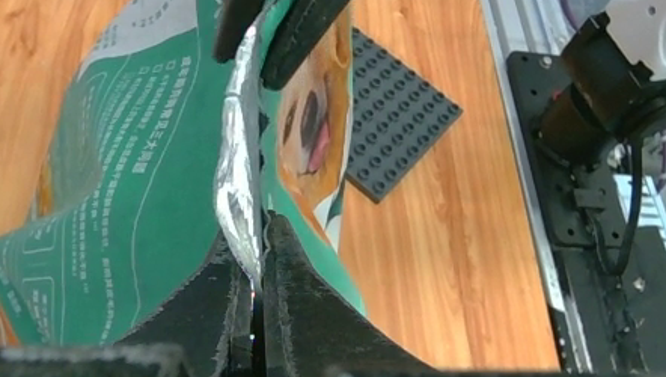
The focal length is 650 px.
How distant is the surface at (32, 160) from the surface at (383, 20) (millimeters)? roughly 347 millimeters
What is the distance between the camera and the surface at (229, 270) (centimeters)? roughly 10.7 centimeters
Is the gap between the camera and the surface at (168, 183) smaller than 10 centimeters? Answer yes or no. no
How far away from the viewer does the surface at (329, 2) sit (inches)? roughly 5.3 inches
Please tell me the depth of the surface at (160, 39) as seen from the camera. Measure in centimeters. roughly 20.5 centimeters
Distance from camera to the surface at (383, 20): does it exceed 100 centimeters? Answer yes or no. no
